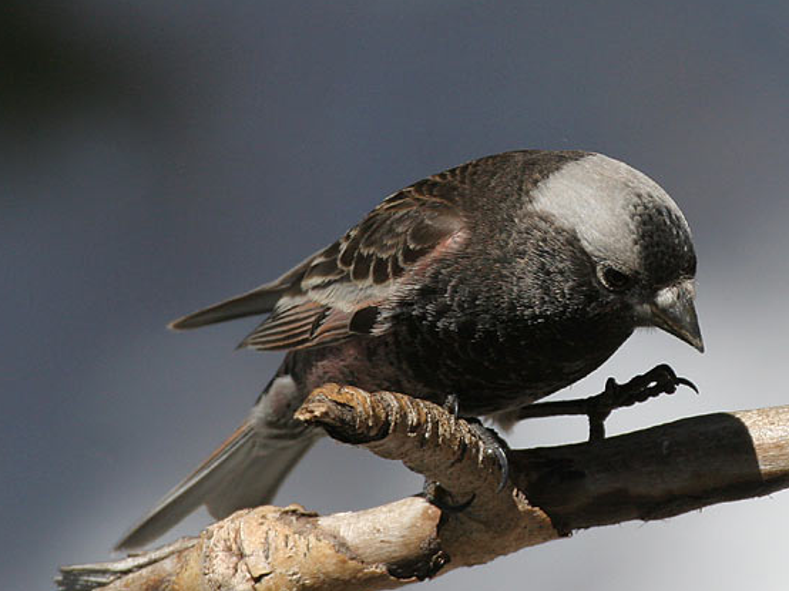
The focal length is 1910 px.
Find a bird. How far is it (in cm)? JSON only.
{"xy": [453, 308], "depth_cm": 38.9}
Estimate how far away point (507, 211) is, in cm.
39.8
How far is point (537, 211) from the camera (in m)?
0.393
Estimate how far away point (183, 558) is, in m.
0.386
